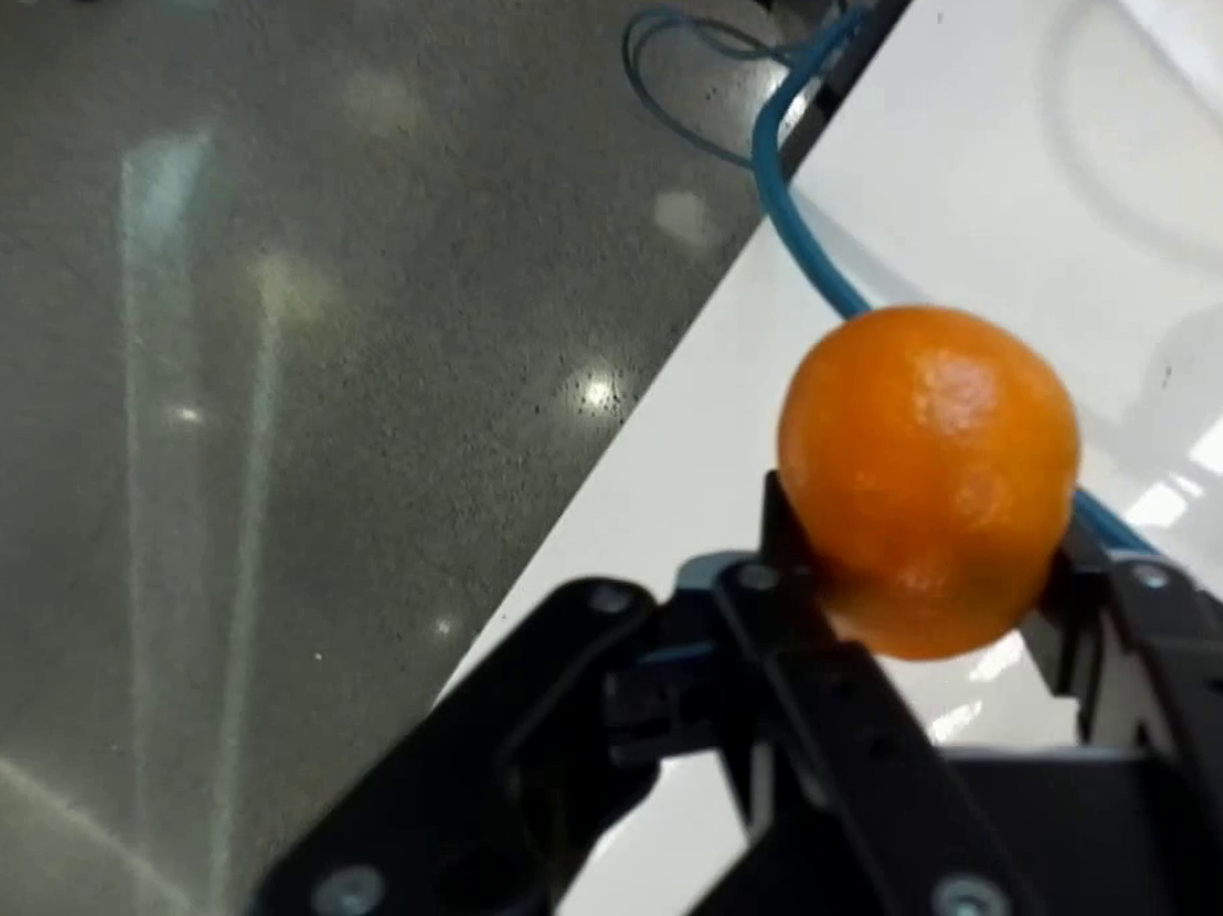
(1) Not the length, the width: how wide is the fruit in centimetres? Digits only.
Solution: 4.5
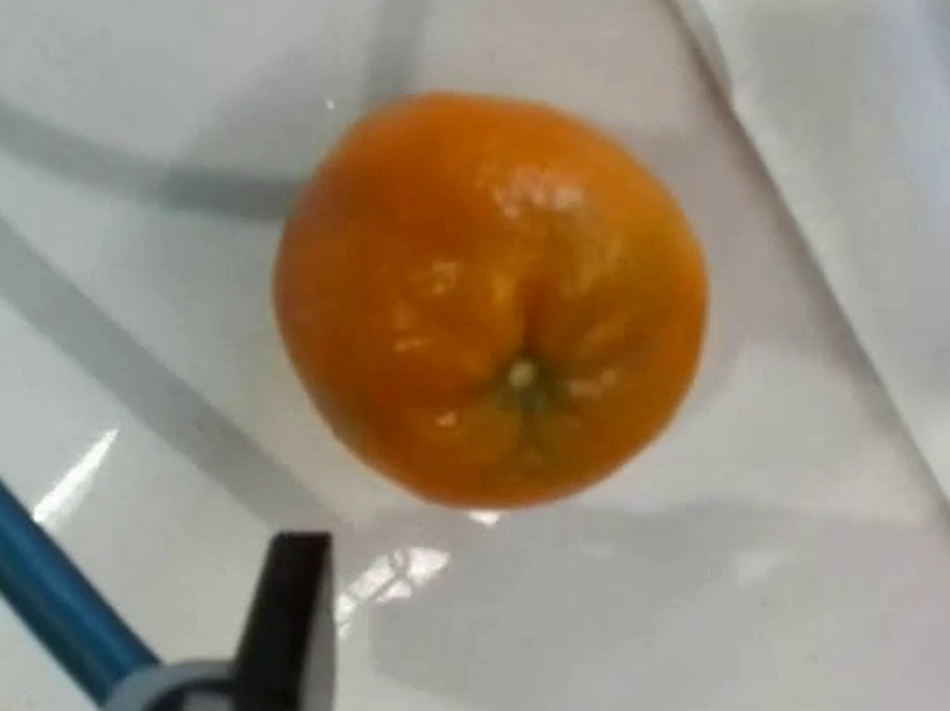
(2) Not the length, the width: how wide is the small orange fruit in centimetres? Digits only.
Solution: 5.5
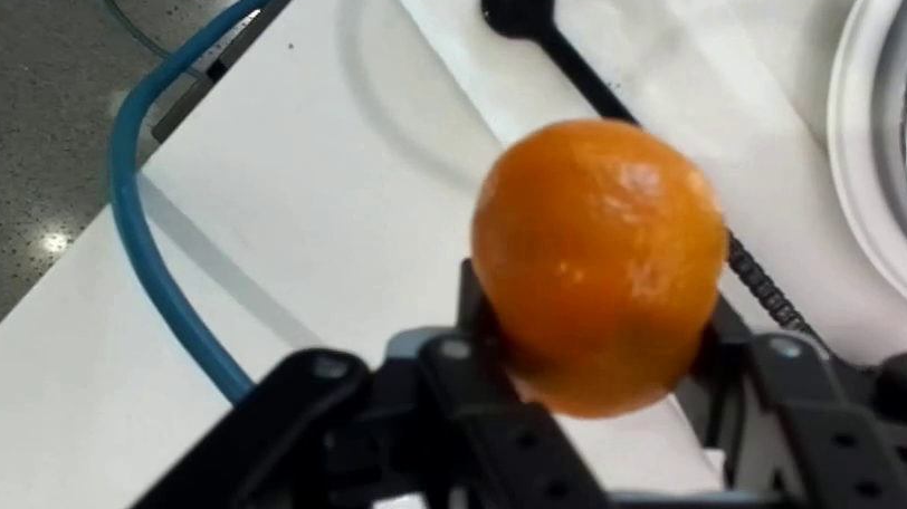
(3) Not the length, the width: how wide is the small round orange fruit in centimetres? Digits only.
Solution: 4.4
